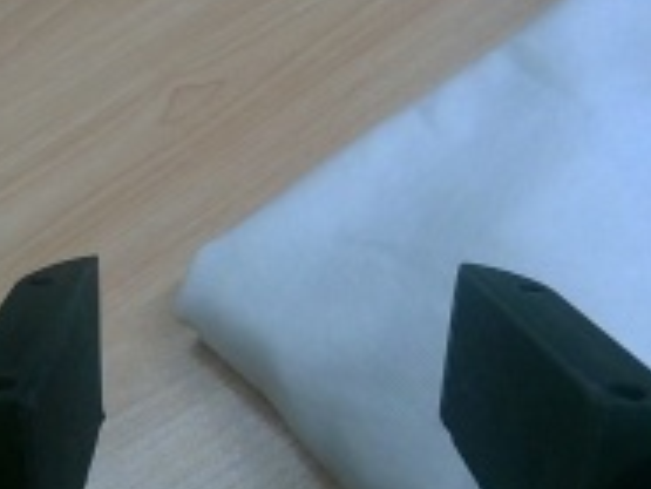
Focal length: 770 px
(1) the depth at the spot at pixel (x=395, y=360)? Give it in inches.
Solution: 5.2 in
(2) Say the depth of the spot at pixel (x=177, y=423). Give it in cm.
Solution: 16.0 cm
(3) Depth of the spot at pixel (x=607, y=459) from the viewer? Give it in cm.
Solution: 7.2 cm
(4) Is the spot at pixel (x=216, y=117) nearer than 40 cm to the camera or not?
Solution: yes
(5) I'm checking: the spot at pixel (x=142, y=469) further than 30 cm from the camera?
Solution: no
